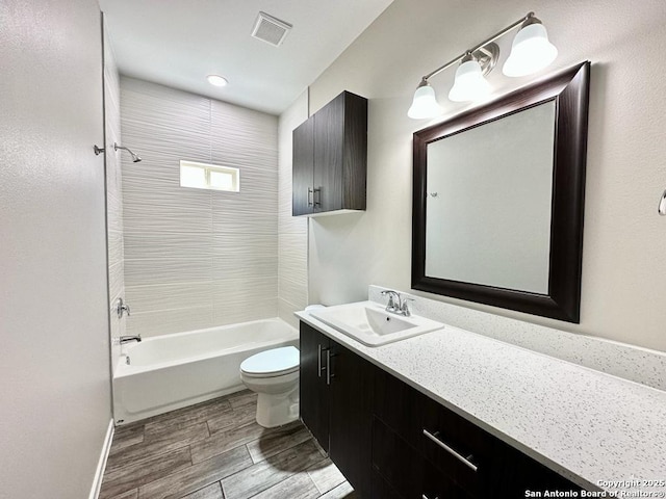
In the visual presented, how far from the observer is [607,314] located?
34.3 inches

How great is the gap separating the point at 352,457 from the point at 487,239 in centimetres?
115

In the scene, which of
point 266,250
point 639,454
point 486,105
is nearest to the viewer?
point 639,454

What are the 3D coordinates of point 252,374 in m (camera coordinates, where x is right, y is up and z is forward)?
(-0.54, -0.85, 1.77)

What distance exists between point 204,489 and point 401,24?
2.81 m

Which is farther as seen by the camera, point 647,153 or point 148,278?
point 148,278

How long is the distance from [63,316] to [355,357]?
1.17m

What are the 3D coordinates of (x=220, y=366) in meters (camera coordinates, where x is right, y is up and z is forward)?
(-0.95, -0.98, 2.21)

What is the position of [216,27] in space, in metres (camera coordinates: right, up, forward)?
(-0.79, 1.50, 1.78)

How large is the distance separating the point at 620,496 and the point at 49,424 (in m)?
1.52

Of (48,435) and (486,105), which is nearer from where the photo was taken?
(48,435)

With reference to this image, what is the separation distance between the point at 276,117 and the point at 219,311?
2324mm

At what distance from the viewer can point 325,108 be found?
6.21ft

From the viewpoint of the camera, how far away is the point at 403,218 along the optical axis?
5.22 feet

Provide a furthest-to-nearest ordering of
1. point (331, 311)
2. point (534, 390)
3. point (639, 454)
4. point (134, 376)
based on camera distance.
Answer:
point (134, 376) > point (331, 311) > point (534, 390) > point (639, 454)

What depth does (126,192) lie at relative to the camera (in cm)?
238

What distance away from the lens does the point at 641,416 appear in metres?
0.66

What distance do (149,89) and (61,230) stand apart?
7.00ft

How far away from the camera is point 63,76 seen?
1061 millimetres

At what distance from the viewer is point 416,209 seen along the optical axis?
1490 millimetres

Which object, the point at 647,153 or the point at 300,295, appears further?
the point at 300,295

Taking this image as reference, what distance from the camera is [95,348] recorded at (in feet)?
4.79

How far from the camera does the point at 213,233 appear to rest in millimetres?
2811
